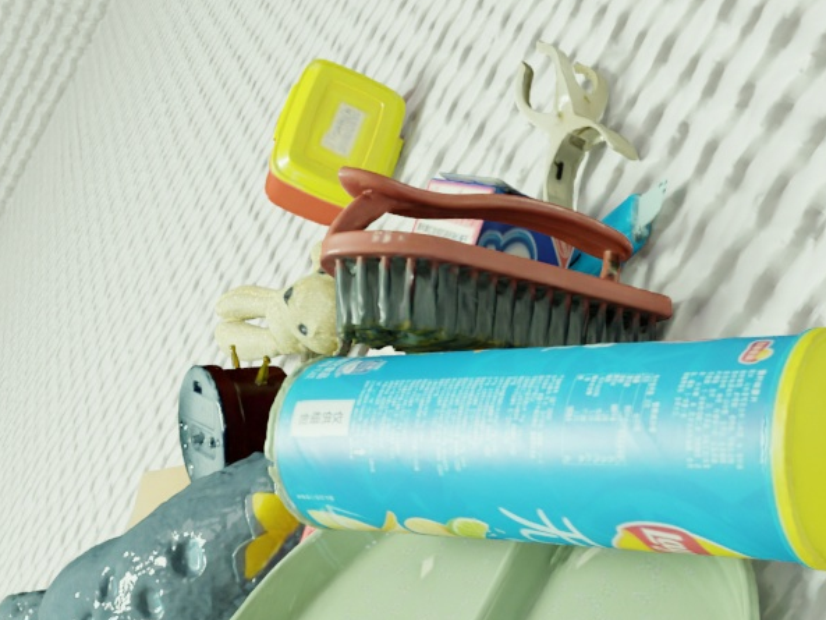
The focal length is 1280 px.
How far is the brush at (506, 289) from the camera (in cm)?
50.7
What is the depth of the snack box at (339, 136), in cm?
85.2
